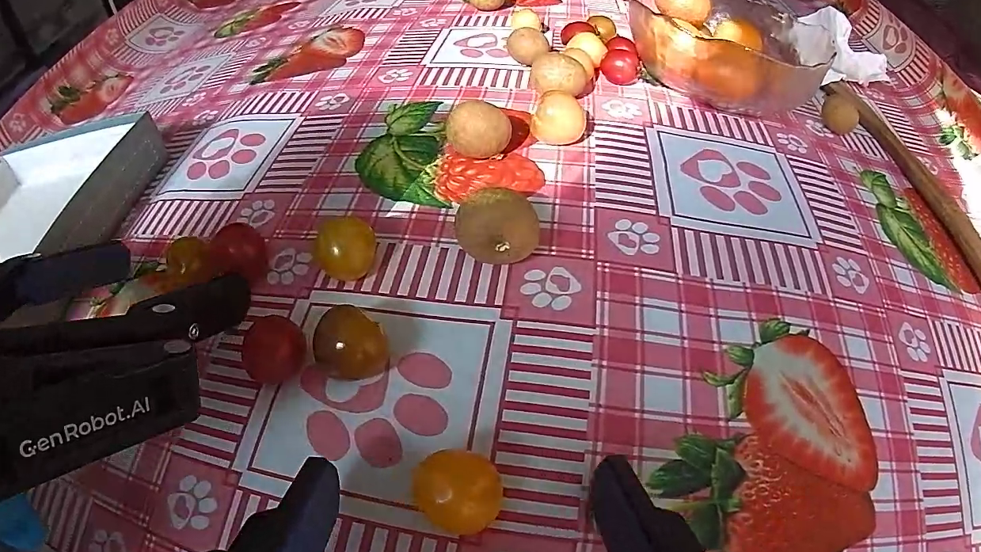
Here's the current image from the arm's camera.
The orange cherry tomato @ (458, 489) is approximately 2.2 cm in width.
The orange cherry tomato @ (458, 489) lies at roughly 11.0 cm from the camera.
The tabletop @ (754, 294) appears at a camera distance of 15.1 cm.
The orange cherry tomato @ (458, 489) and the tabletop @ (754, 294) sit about 12.4 cm from each other.
